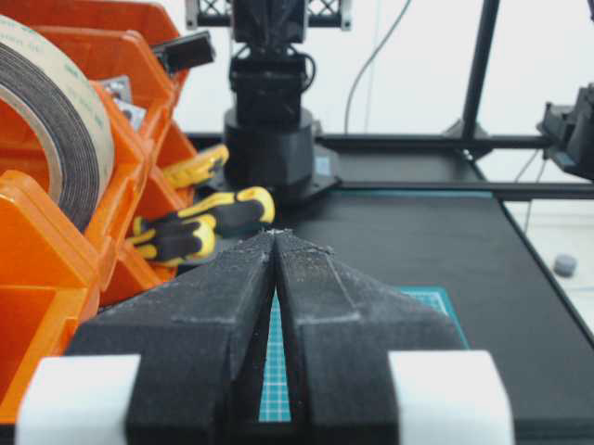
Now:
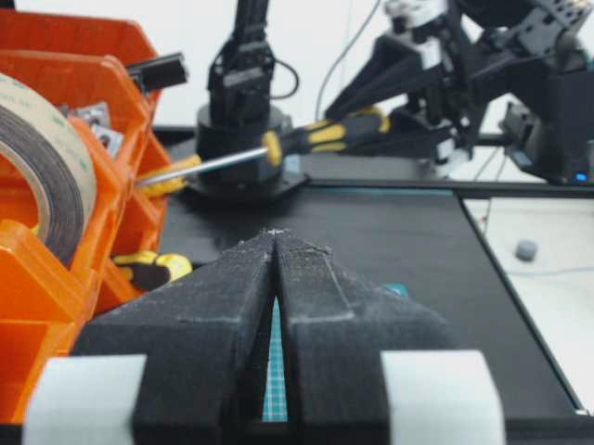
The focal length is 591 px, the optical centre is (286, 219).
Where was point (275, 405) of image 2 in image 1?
hidden
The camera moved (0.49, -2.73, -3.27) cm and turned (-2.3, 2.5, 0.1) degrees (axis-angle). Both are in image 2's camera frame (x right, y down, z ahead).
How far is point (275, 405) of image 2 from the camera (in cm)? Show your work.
In image 1: hidden, so can't triangulate
Depth by eye ≈ 45.5 cm
